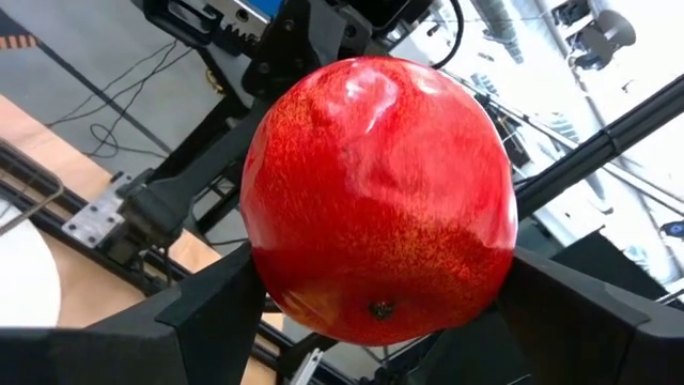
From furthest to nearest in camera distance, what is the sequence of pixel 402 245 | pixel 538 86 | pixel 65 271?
pixel 538 86, pixel 65 271, pixel 402 245

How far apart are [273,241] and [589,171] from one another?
1.815 feet

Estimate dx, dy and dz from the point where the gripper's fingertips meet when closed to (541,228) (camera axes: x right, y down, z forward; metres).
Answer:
(2.524, 0.401, 4.324)

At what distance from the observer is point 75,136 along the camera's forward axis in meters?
1.731

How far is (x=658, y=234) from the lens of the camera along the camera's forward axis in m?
3.781

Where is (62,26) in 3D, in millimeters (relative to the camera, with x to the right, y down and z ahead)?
(-1784, -1071, 2166)

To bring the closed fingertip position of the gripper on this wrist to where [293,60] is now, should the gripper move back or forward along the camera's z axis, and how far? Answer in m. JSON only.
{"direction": "forward", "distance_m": 0.069}

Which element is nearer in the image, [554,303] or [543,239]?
[554,303]

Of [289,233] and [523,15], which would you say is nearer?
[289,233]

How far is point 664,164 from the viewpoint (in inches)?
125.33

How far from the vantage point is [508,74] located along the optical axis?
13.507 feet

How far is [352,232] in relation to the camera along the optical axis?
73mm

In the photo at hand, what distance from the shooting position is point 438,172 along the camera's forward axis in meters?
0.074

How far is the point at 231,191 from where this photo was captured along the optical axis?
176.9 cm

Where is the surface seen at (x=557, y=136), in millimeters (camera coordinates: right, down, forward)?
(2365, -660, 3819)

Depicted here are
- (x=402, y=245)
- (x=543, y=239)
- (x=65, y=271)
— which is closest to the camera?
(x=402, y=245)

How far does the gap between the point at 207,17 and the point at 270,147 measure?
156 mm

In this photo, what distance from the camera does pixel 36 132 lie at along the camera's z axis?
1.900ft

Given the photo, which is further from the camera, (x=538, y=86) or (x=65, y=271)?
(x=538, y=86)

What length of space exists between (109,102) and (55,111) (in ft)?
1.292

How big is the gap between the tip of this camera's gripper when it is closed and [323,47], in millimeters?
110

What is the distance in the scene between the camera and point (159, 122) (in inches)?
93.06

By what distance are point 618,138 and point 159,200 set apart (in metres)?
0.651

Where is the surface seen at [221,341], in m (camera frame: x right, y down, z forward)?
(-0.027, 0.032, 0.075)

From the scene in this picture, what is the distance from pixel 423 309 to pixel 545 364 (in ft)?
0.098

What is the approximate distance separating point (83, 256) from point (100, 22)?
2810 millimetres

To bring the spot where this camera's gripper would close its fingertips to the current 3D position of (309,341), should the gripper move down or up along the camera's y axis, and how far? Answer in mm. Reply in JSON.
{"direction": "down", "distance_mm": 254}
